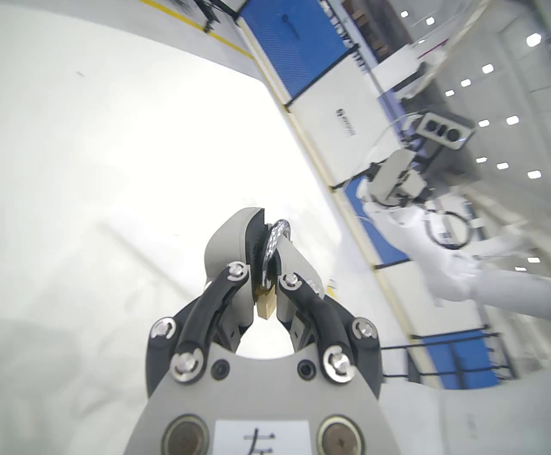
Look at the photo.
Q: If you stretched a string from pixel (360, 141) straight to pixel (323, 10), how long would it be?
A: ~1.82 meters
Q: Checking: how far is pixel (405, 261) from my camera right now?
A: ~3.47 meters
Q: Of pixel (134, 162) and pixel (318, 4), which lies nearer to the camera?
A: pixel (134, 162)
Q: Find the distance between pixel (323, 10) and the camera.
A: ~2.55 meters
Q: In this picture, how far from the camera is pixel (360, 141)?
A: ~3.00 meters
